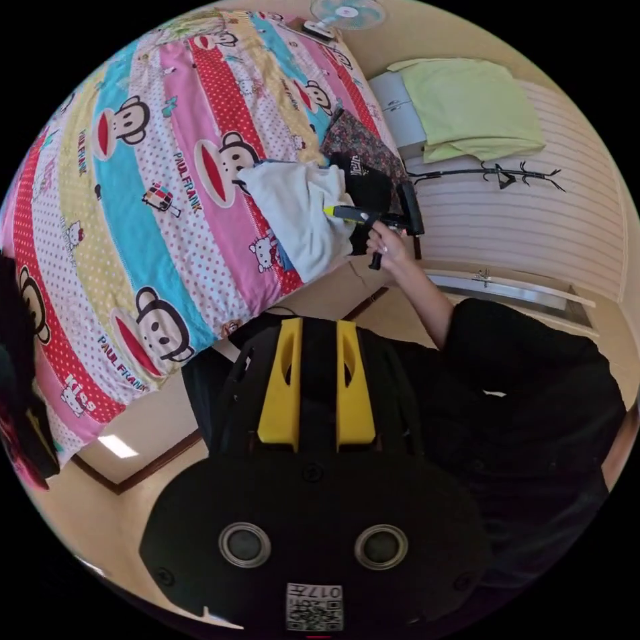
Estimate the real-world distance between the surface at (233,172) and the surface at (168,296). Round it. Don't use digits.

Twenty-nine centimetres.

Could you estimate how far the surface at (233,172) is from the camera? Round it. Don't use digits.

Thirty-one centimetres.

Which is farther out, the surface at (154,324) or the surface at (371,409)?

The surface at (154,324).

Estimate the distance that separates the surface at (348,283) and the surface at (350,164). Round it. Don't use digits.

One hundred four centimetres.

Work out which of the surface at (350,164) and the surface at (348,283) is closer to the camera.

The surface at (350,164).

Camera-to-surface at (168,296) range? Round it. Don't use digits.

Thirty centimetres.

